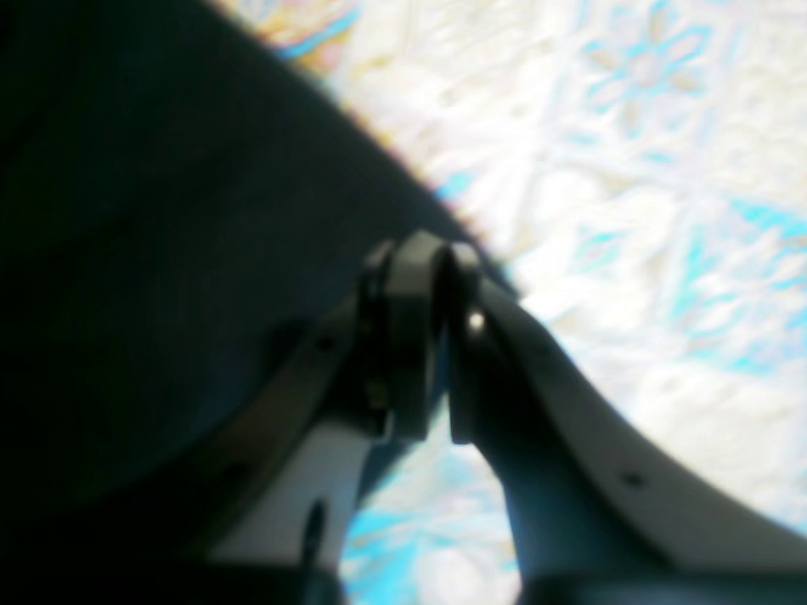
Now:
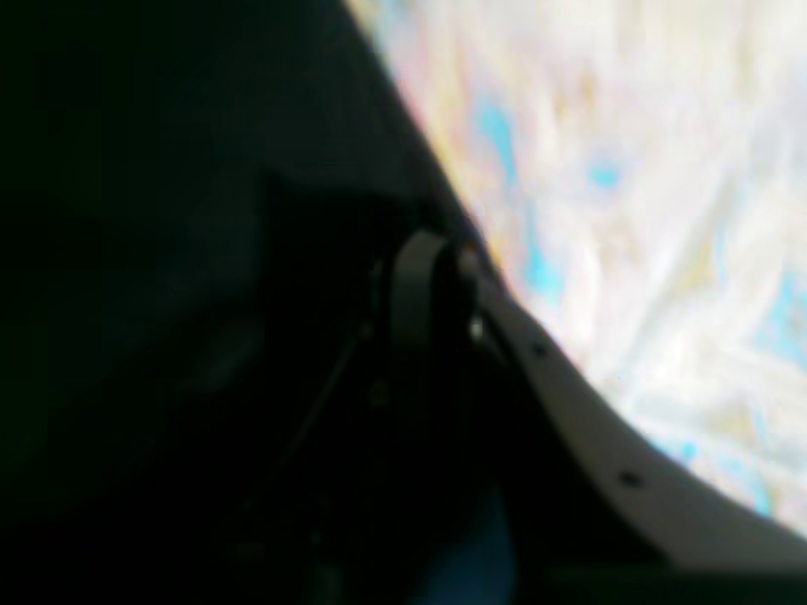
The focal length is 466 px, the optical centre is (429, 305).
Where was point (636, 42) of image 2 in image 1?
[432, 151]
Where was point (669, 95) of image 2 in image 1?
[456, 171]
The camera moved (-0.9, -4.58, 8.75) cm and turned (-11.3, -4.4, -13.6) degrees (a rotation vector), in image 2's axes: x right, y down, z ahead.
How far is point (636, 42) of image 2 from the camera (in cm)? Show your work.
In image 1: (432, 151)
Lens distortion: small
Corrected for the turn = (432, 151) rotated by (11.3, 4.4, 13.6) degrees = (521, 50)
Disparity in x = 521 - 636 = -115 px
Pixels from centre = 521 - 429 = 92 px
Depth = (focal length * move right - pixels from centre * move ahead) / disparity = (466 * (-0.9) - 92 * 8.75) / (-115) = (-419.4 - 805) / (-115) = -1224.4 / (-115) = 10.6 cm
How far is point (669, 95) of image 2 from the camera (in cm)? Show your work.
In image 1: (456, 171)
Lens distortion: small
Corrected for the turn = (456, 171) rotated by (11.3, 4.4, 13.6) degrees = (541, 79)
Disparity in x = 541 - 669 = -128 px
Pixels from centre = 541 - 429 = 112 px
Depth = (focal length * move right - pixels from centre * move ahead) / disparity = (466 * (-0.9) - 112 * 8.75) / (-128) = (-419.4 - 980) / (-128) = -1399.4 / (-128) = 10.9 cm
